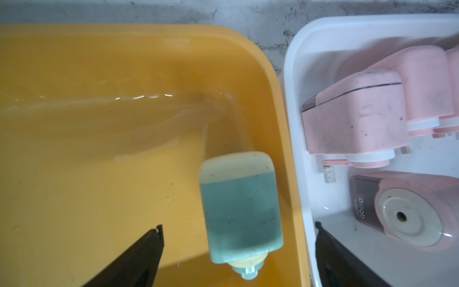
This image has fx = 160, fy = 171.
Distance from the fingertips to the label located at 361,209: 7.1 inches.
